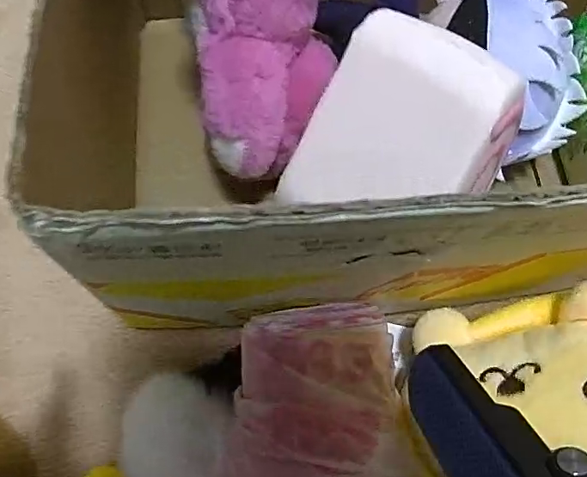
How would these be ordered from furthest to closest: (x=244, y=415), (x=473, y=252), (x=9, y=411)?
(x=9, y=411)
(x=244, y=415)
(x=473, y=252)

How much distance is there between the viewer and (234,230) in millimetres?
83

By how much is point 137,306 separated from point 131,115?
0.272 feet

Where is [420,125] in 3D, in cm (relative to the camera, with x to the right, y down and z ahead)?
(3.6, -3.0, 14.1)

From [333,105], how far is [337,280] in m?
0.05

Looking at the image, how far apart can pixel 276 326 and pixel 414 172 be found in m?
0.06

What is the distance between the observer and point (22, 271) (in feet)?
0.60

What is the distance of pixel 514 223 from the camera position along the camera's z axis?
9.6 centimetres

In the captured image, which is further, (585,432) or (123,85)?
(123,85)

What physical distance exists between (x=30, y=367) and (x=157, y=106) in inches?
4.53

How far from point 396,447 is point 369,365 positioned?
2.7cm

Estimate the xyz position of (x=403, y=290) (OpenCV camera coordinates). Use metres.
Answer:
(0.032, 0.015, 0.150)

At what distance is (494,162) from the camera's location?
14.8 cm

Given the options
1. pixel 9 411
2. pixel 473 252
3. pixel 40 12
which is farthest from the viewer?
pixel 9 411

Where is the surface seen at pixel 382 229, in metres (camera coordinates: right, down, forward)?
(0.015, -0.001, 0.090)

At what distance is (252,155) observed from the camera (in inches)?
6.08

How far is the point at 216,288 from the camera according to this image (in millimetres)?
125

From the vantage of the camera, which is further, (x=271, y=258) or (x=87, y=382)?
(x=87, y=382)

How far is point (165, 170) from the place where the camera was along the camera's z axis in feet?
0.65

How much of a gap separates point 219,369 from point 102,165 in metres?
0.07

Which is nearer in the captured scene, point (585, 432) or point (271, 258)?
point (271, 258)

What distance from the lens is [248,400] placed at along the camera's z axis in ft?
0.45

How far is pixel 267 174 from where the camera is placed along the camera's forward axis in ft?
0.55
